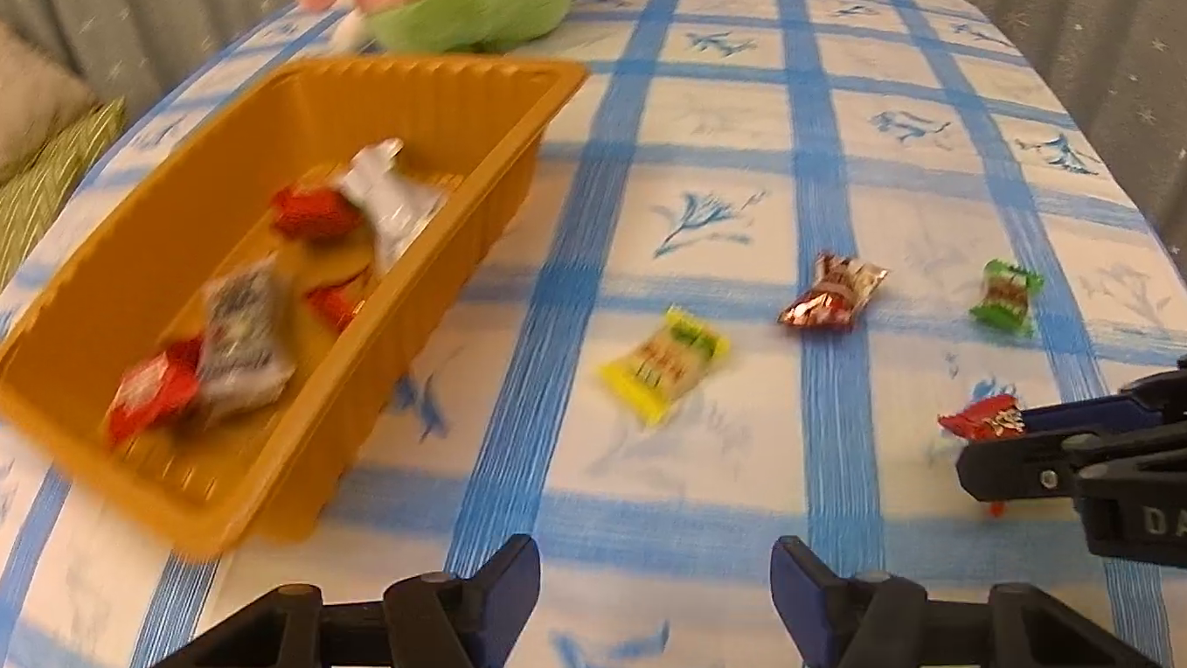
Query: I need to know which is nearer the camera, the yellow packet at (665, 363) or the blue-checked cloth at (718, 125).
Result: The yellow packet is the nearer one.
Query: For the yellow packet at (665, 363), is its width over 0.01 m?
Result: Yes
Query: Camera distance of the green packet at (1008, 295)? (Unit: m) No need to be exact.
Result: Estimated at 0.25 m.
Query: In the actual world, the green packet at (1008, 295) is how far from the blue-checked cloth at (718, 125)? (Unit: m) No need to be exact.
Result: It's about 0.19 m.
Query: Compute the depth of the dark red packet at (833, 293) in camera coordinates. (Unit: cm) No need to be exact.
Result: Roughly 25 cm from the viewpoint.
